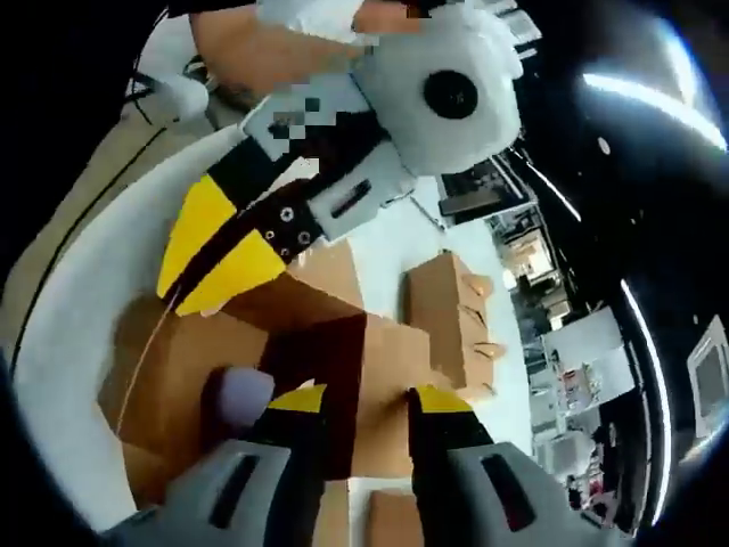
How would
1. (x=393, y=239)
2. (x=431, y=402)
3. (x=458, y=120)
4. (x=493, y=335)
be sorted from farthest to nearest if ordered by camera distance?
(x=493, y=335)
(x=393, y=239)
(x=431, y=402)
(x=458, y=120)

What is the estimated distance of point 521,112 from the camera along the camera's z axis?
3178 millimetres

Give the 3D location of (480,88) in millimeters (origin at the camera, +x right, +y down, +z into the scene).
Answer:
(40, -68, 60)

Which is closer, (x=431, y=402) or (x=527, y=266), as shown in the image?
(x=431, y=402)

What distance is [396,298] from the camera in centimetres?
32.5

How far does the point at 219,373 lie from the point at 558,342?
5.294 meters

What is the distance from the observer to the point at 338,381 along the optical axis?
0.119 m

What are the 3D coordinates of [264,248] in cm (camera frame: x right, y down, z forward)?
(-3.8, -1.0, 8.1)

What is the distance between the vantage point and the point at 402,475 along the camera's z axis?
0.318 ft

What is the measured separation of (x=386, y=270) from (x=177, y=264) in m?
0.283

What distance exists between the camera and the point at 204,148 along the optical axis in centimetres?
18.1

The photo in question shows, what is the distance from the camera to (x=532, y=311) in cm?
413.7

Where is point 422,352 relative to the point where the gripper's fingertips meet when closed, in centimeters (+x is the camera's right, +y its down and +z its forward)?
(2.3, -0.4, 2.4)

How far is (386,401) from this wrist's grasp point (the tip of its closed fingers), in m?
0.018

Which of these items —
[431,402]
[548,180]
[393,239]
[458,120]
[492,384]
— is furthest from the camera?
[548,180]

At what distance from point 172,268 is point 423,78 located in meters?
0.119

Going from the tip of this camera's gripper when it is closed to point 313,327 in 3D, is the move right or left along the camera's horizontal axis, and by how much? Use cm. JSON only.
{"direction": "left", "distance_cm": 4.9}

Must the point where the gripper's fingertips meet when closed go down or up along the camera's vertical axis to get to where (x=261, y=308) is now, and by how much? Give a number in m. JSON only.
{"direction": "up", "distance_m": 0.034}

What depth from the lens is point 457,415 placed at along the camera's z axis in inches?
3.26

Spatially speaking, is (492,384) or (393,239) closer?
(492,384)

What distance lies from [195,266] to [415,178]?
114 millimetres

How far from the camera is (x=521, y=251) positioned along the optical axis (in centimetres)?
430.7

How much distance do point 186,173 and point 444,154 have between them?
0.218m

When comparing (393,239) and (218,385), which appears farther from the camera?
(393,239)

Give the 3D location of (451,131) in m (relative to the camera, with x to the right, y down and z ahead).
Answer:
(0.033, -0.059, 0.081)

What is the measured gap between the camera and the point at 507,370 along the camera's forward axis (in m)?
0.601
